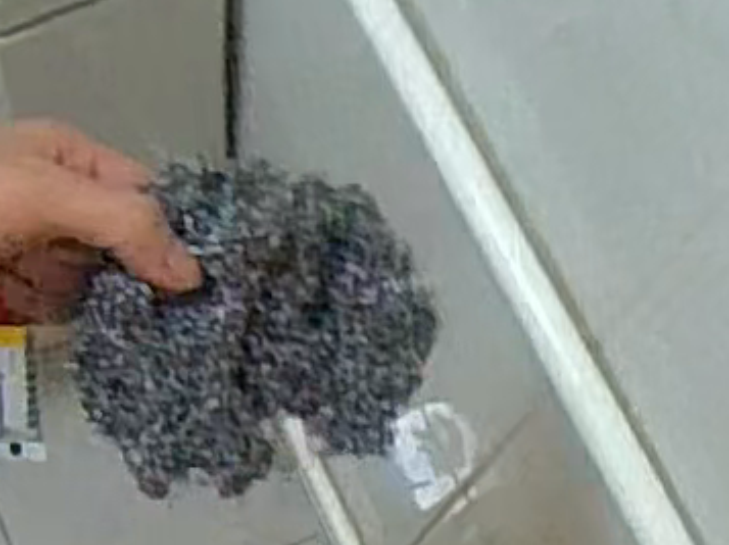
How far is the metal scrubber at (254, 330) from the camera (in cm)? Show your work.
Endpoints: (71, 330), (439, 330)
Physical size ≈ 12.2 cm
Size in the image = 439 - 71 = 368 px
Focal length ≈ 1360 px
Depth = focal length · physical size / size in the image = 1360 · 12.2 / 368 = 45.1 cm
